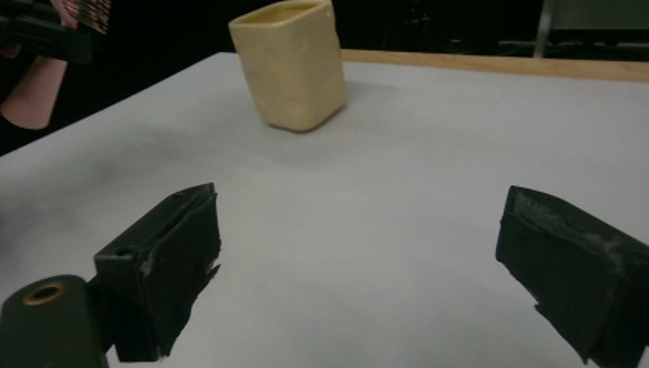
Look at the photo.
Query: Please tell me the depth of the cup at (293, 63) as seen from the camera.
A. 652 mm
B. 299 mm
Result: B
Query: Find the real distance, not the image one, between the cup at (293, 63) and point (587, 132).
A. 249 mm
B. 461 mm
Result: A
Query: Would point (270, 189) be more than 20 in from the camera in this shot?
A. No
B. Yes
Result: A
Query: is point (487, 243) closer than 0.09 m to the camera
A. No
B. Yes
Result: A
